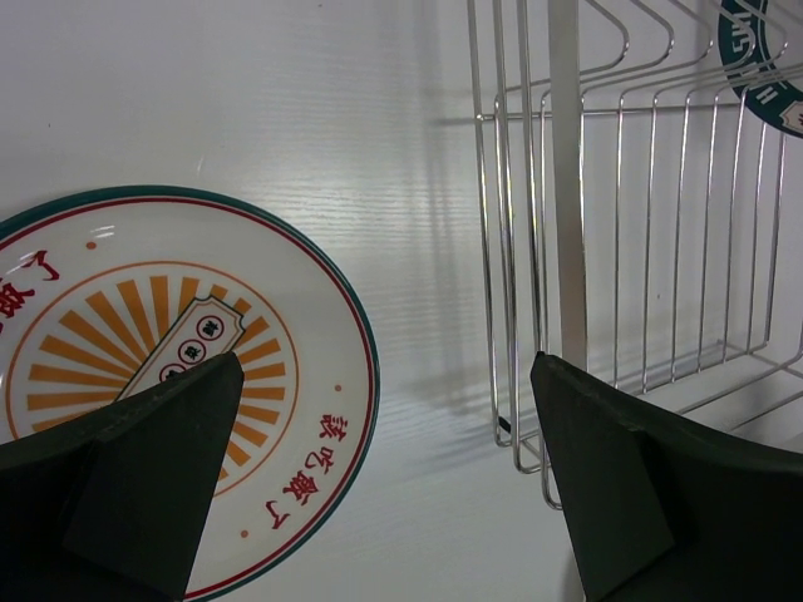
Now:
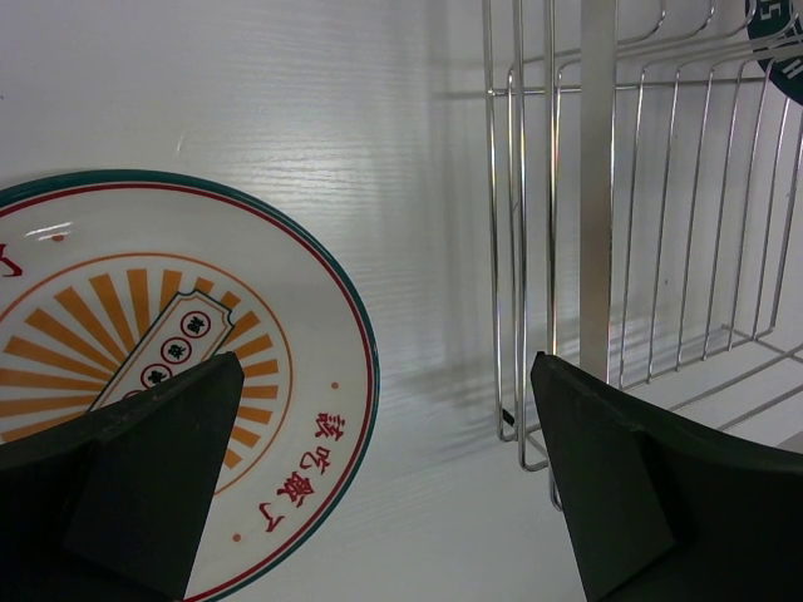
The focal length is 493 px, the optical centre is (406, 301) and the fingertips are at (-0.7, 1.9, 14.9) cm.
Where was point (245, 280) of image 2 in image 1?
[255, 287]
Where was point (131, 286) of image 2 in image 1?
[153, 291]
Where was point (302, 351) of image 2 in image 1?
[307, 355]
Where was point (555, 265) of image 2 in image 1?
[542, 279]
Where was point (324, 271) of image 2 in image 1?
[327, 278]
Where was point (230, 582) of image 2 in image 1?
[236, 576]
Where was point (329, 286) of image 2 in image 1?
[332, 293]
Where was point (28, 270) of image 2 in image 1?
[64, 274]
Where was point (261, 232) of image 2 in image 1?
[270, 242]
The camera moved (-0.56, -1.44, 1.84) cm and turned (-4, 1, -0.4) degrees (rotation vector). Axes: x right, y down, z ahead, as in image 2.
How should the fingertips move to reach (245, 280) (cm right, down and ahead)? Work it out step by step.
Match in image 1: (255, 287)
Lens distortion: small
With the camera's turn undone = (255, 287) rotated by (4, -1, 0.4) degrees = (245, 251)
Disparity in y = 251 - 280 = -29 px
Pixels from centre = 251 - 301 = -50 px
Depth = (focal length · move down - pixels from centre · move ahead) / disparity = (493 · (-1.44) - (-50) · 1.84) / (-29) = (-709.92 - (-92)) / (-29) = -617.92 / (-29) = 21.3 cm
Right of the camera = (x - centre x) · depth / focal length = (245 - 406) · 21.3 / 493 = -7.0 cm
Down from the camera = (y - centre y) · depth / focal length = (280 - 301) · 21.3 / 493 = -0.9 cm
From the fingertips = (right, down, depth) - fingertips = (-7.0, -0.9, 21.3) - (-0.7, 1.9, 14.9) = (-6.3, -2.8, 6.4) cm
Would closing now pinch that exact spot? no
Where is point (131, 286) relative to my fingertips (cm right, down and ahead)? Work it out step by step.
Match in image 1: (153, 291)
Lens distortion: small
With the camera's turn undone = (153, 291) rotated by (4, -1, 0.4) degrees = (141, 254)
Disparity in y = 254 - 286 = -32 px
Pixels from centre = 254 - 301 = -47 px
Depth = (focal length · move down - pixels from centre · move ahead) / disparity = (493 · (-1.44) - (-47) · 1.84) / (-32) = (-709.92 - (-86.48)) / (-32) = -623.44 / (-32) = 19.5 cm
Right of the camera = (x - centre x) · depth / focal length = (131 - 406) · 19.5 / 493 = -10.9 cm
Down from the camera = (y - centre y) · depth / focal length = (286 - 301) · 19.5 / 493 = -0.6 cm
From the fingertips = (right, down, depth) - fingertips = (-10.9, -0.6, 19.5) - (-0.7, 1.9, 14.9) = (-10.2, -2.5, 4.6) cm
Would closing now pinch that exact spot? no
